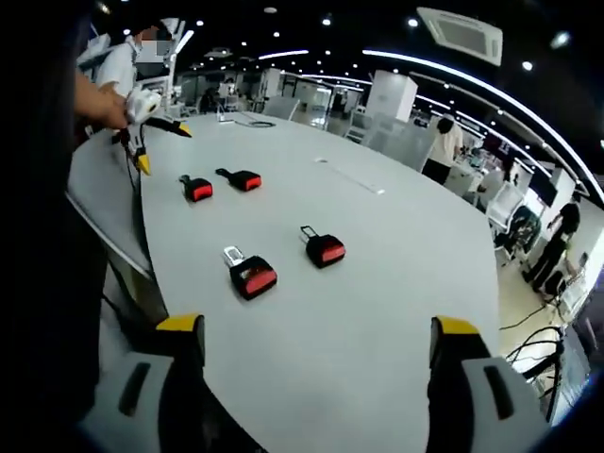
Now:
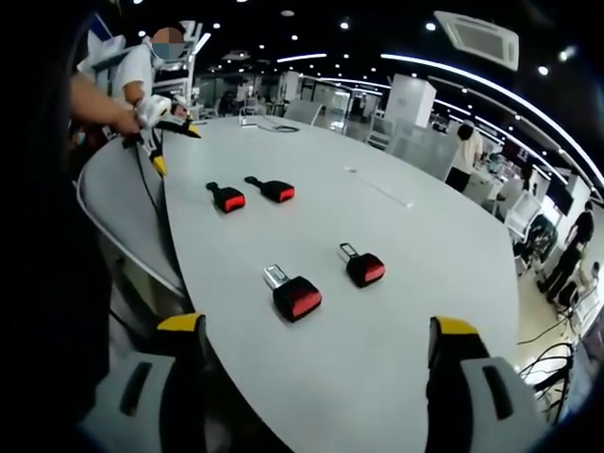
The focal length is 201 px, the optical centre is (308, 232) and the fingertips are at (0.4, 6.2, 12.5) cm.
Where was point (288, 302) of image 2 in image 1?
[243, 279]
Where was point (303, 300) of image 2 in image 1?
[257, 277]
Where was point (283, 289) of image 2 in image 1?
[240, 267]
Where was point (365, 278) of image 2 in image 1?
[323, 258]
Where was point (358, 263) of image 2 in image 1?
[316, 244]
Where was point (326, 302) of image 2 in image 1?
[281, 281]
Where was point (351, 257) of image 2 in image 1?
[310, 238]
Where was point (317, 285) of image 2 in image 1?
[272, 264]
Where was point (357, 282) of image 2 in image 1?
[315, 263]
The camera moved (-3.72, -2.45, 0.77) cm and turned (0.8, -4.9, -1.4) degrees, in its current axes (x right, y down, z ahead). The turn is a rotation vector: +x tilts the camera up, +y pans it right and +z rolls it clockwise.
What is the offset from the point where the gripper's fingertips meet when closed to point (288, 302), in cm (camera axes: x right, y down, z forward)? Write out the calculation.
Same point in image 1: (243, 279)
Lens distortion: too large to triangulate
Depth by eye ~ 22.4 cm
Right of the camera ~ -2.3 cm
Down from the camera ~ 8.2 cm
Offset = (right, down, depth) - fingertips = (-2.3, 8.2, 22.4) - (0.4, 6.2, 12.5) = (-2.7, 2.0, 9.9) cm
If I closed now, would that point be between the fingertips? no
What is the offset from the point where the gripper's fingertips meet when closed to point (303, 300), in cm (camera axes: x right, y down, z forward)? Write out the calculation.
Same point in image 1: (257, 277)
Lens distortion: too large to triangulate
Depth by eye ~ 22.9 cm
Right of the camera ~ -0.6 cm
Down from the camera ~ 8.2 cm
Offset = (right, down, depth) - fingertips = (-0.6, 8.2, 22.9) - (0.4, 6.2, 12.5) = (-1.0, 2.0, 10.4) cm
If I closed now, would that point be between the fingertips? no
